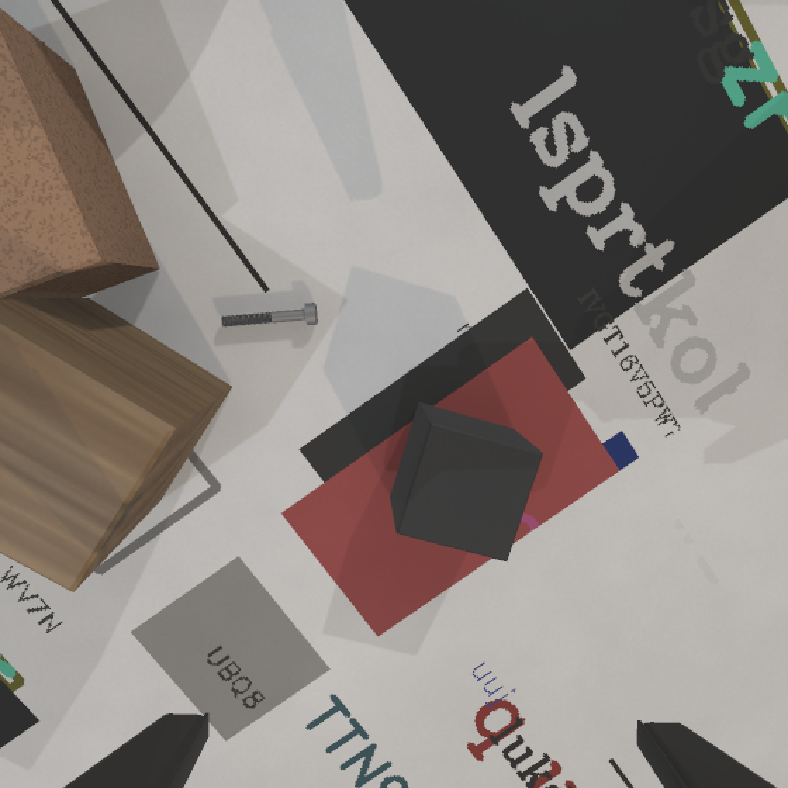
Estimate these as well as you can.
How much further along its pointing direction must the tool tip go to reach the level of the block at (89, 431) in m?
roughly 0.008 m
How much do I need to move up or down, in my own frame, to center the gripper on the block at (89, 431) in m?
0.050 m up
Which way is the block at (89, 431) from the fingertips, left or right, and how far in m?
0.060 m left
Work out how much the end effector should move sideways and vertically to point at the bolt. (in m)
0.036 m left, 0.074 m up
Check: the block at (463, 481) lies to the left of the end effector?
no
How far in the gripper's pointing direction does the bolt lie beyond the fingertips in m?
roughly 0.057 m
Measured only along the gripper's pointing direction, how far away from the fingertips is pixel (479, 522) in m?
roughly 0.042 m
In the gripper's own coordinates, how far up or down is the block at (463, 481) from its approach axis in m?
0.034 m up
